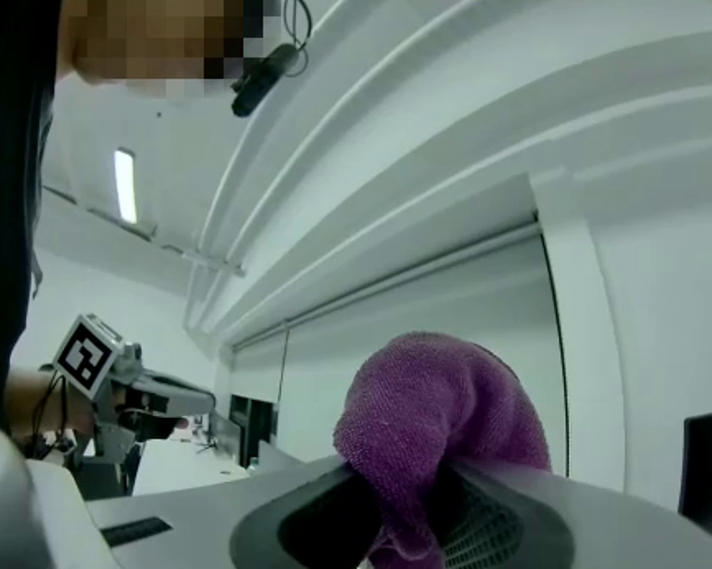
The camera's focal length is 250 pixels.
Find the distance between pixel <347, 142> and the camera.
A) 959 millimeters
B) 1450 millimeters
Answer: A)
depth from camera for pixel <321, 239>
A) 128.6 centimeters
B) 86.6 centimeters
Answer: A)
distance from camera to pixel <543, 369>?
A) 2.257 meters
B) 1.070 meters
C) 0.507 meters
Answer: C)
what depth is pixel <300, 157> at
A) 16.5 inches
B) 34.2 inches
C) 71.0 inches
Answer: B)
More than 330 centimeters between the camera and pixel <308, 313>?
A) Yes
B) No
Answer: B)
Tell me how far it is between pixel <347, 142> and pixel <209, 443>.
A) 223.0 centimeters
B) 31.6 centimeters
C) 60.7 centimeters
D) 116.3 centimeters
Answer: A)
